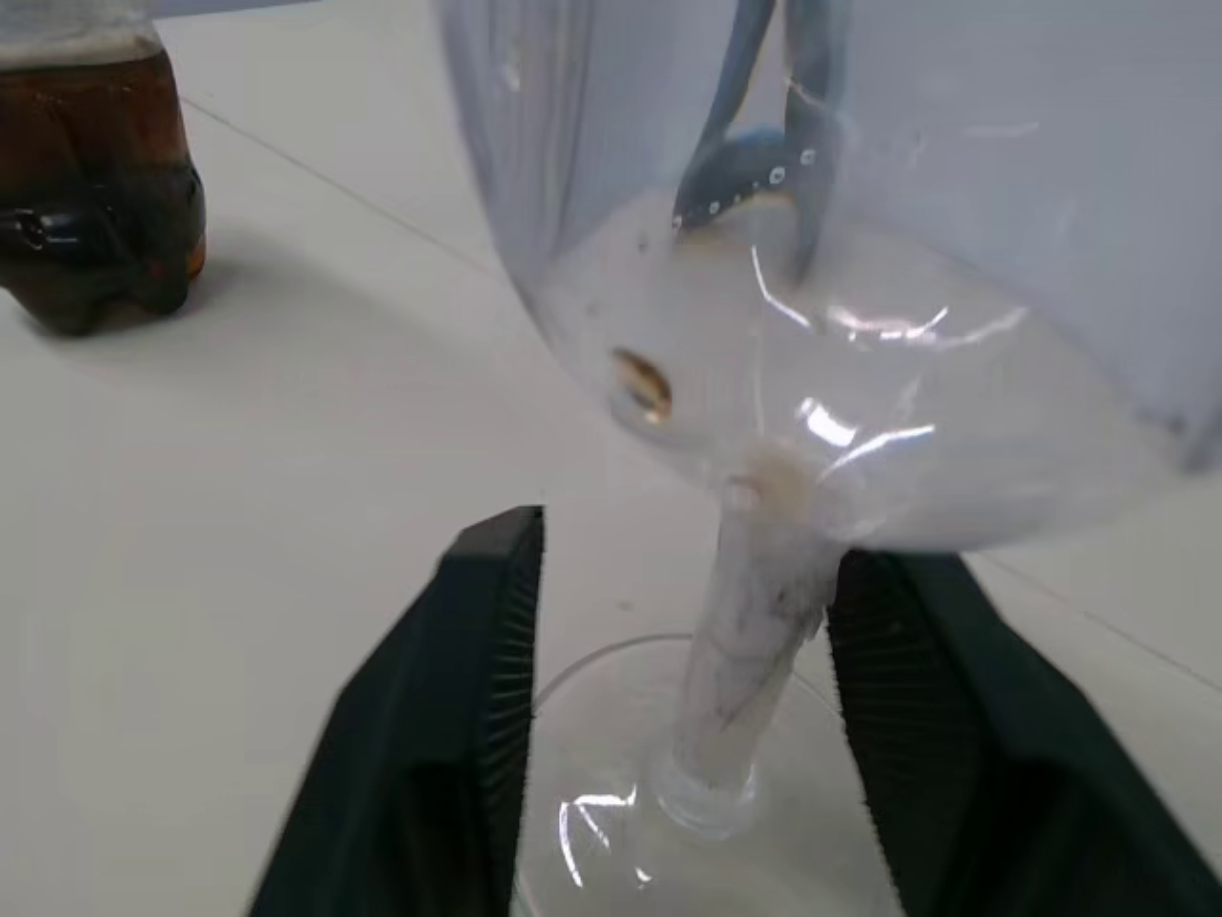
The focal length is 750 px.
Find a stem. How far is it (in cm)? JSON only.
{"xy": [774, 568], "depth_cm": 8.0}
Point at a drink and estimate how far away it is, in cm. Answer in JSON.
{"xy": [100, 180], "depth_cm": 21.0}
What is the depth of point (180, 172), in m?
0.229
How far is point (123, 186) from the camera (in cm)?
21.4
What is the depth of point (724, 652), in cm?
8.9
